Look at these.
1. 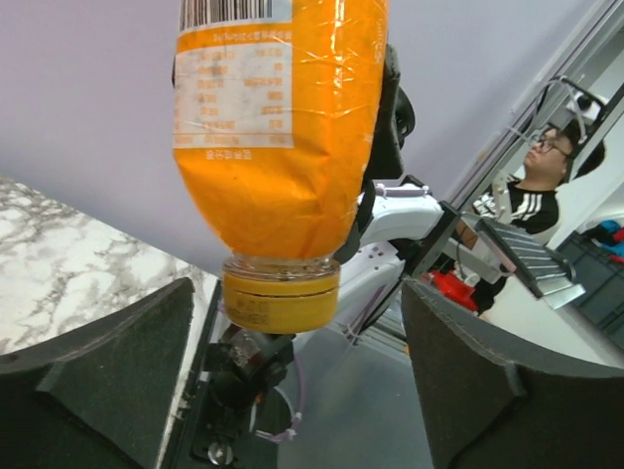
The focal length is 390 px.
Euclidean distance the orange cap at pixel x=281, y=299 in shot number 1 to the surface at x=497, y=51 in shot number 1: 27 inches
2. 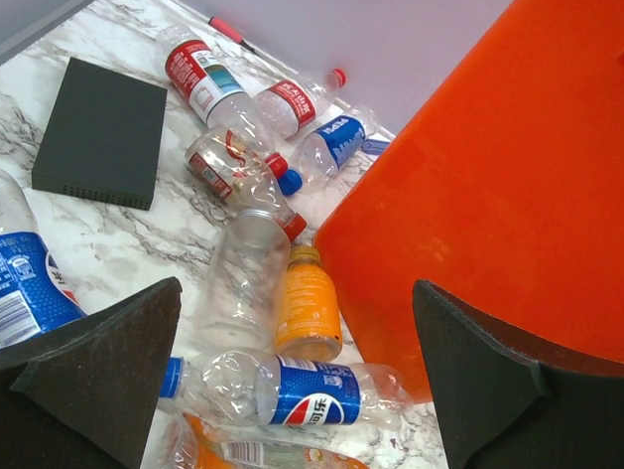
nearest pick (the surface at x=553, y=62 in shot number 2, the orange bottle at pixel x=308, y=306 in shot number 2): The surface at x=553, y=62 in shot number 2
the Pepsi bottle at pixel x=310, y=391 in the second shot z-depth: 12 inches
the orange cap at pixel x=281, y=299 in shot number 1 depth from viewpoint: 5 inches
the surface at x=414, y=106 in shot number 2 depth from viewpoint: 27 inches
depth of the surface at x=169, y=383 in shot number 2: 11 inches
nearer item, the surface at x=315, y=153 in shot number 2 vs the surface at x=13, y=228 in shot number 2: The surface at x=13, y=228 in shot number 2
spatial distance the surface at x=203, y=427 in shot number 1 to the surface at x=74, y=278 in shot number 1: 11 inches
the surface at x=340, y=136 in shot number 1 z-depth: 4 inches
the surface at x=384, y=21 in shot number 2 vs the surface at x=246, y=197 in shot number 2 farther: The surface at x=384, y=21 in shot number 2
